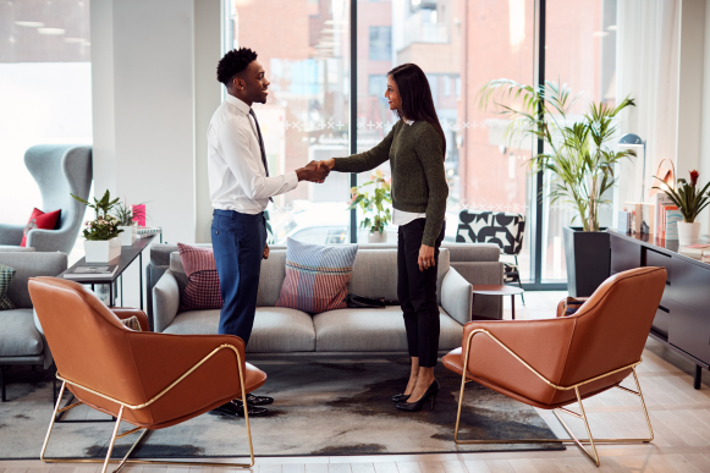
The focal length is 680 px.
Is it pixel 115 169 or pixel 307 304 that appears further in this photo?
pixel 115 169

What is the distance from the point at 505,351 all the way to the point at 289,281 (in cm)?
160

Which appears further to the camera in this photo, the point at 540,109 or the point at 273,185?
the point at 540,109

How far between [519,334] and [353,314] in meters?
1.24

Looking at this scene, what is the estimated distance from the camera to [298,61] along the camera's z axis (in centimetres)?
641

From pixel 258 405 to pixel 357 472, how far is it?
855mm

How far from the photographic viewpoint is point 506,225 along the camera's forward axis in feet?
18.5

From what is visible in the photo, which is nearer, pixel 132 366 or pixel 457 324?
pixel 132 366

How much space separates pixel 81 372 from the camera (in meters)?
2.62

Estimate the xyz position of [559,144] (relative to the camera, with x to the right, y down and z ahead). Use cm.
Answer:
(195, -87, 652)

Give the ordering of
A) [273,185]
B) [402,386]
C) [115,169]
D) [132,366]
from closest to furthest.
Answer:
[132,366] → [273,185] → [402,386] → [115,169]

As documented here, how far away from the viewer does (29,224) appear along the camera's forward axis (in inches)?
225

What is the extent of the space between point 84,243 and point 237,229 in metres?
0.92

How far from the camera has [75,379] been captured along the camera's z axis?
2675mm

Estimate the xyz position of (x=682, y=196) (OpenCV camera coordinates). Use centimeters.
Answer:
(201, -25, 419)

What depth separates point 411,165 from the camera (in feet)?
10.5

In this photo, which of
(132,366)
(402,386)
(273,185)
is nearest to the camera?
(132,366)

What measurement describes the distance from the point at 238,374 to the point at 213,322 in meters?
1.00

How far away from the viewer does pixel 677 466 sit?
2822mm

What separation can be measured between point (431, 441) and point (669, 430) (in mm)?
1140

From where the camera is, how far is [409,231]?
3.27 meters

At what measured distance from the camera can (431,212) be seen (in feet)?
10.3

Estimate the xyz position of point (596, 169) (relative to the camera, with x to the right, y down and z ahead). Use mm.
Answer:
(2029, -564, 5730)
